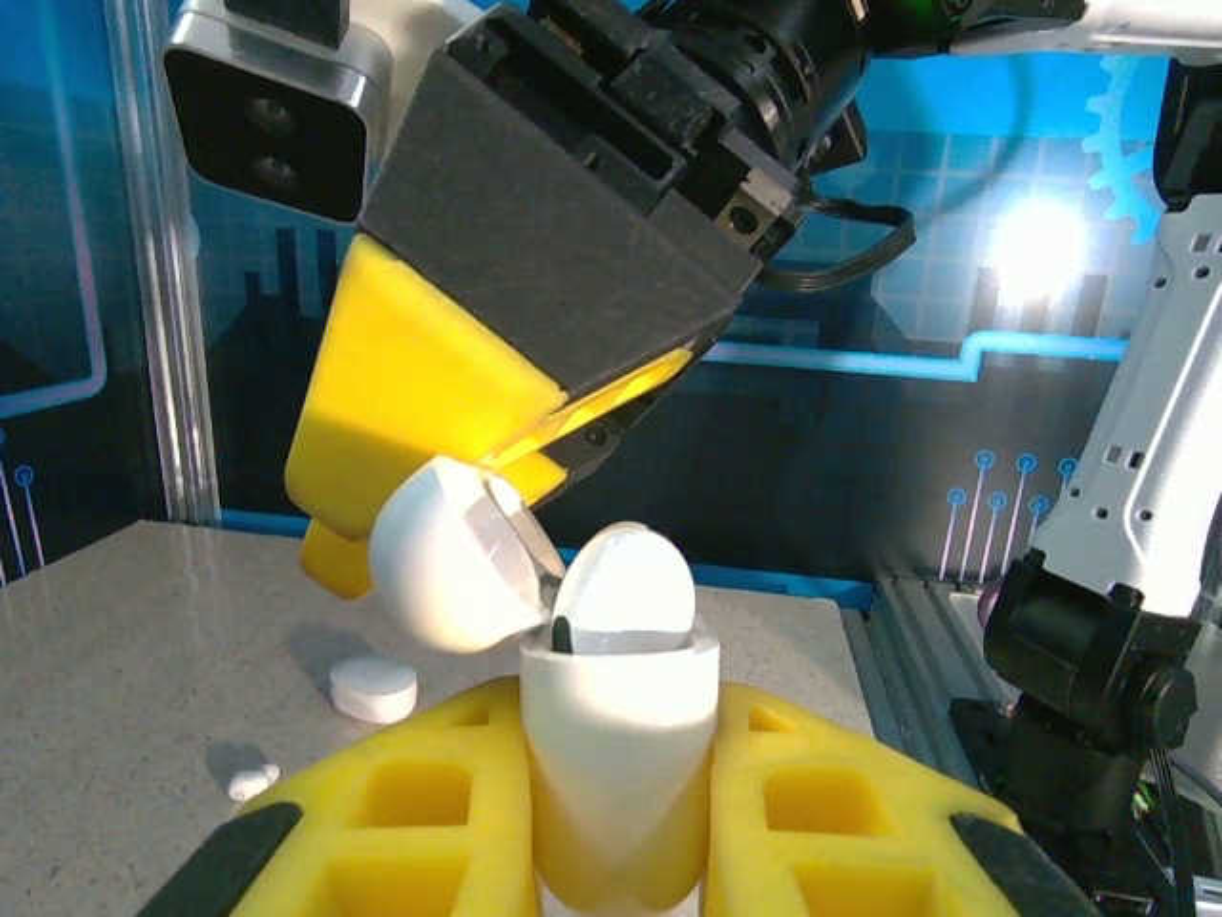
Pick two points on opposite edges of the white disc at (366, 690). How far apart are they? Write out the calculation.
Real size ≈ 5.7 cm
Opposite edges: (329, 690), (417, 690)
Size in pixels = 417 - 329 = 88 px
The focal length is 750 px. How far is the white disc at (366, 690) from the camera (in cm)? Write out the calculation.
Depth = focal length × real size / size in pixels = 750 × 5.7 / 88 = 48.6 cm
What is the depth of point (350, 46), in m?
0.15
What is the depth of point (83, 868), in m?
0.36
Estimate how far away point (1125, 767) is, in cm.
37.8
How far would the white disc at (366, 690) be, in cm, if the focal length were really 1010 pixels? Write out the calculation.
Depth = focal length × real size / size in pixels = 1010 × 5.7 / 88 = 65.4 cm
